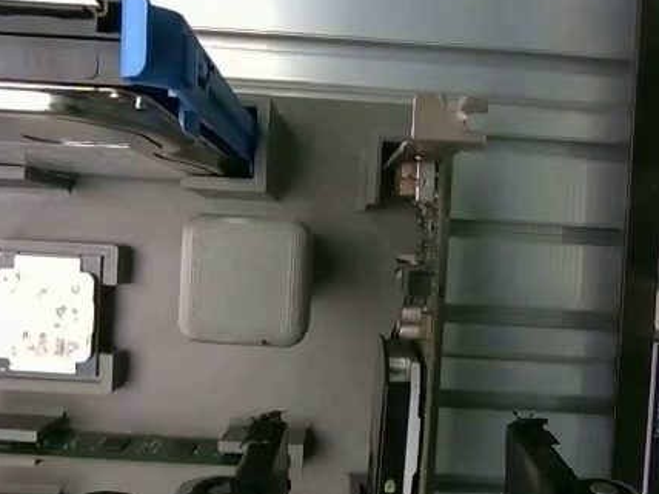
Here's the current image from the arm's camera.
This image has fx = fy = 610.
Operator: The spot at (294,465) and the spot at (411,311): which one is nearer to the camera?
Robot: spot at (411,311)
Operator: Depth-wise, the spot at (381,430) or the spot at (548,48): which comes first?
Robot: spot at (381,430)
Operator: what is distance of the spot at (242,431) to the camera
[m] Leave out the unit.
Robot: 0.270
Operator: I want to know how far the spot at (584,123) is from the camera. [m] Leave out the unit.
Robot: 0.276
Operator: Distance of the spot at (630,462) from the lens? [m] Leave out the unit.
Robot: 0.260
Operator: What's the distance between the spot at (584,123) and the spot at (548,48)? [m] Leave out the unit.
Robot: 0.039
